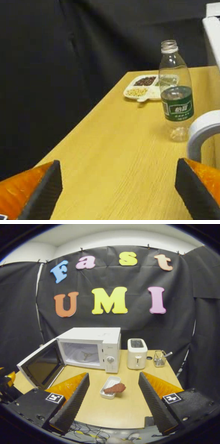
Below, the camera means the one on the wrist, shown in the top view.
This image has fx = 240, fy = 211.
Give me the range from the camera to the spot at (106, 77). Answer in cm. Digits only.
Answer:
97.5
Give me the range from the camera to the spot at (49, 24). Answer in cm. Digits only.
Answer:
82.3
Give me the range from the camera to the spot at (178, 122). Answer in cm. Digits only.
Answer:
42.6
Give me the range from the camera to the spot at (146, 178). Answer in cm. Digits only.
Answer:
37.5
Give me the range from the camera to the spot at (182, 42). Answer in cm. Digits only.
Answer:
80.2
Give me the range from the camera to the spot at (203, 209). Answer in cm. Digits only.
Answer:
10.4
